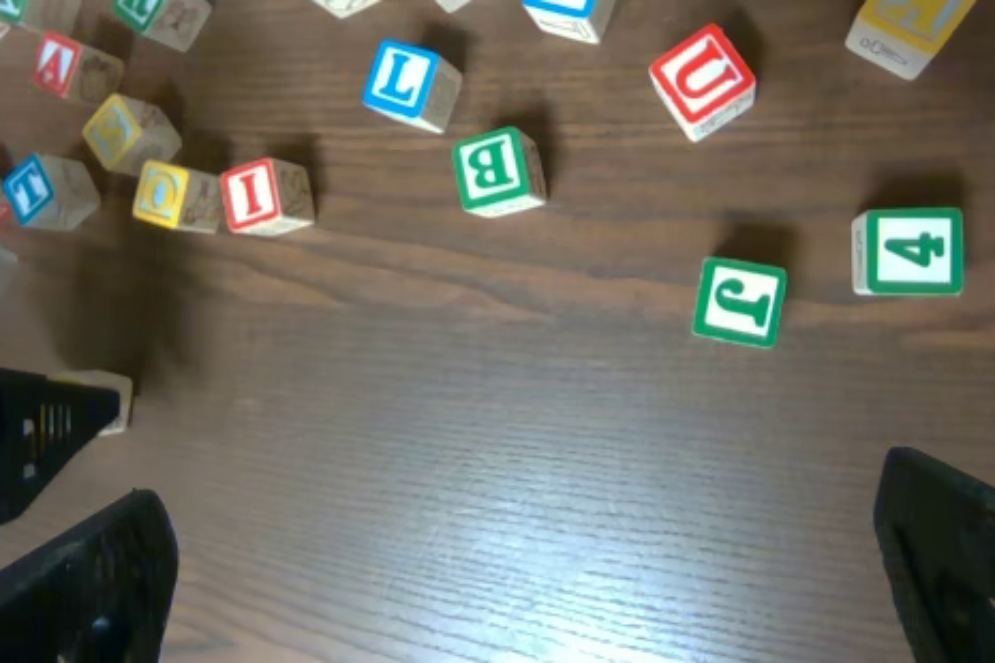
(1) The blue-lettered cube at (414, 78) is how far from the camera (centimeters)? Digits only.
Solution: 30.3
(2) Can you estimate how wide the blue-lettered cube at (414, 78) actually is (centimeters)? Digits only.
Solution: 4.0
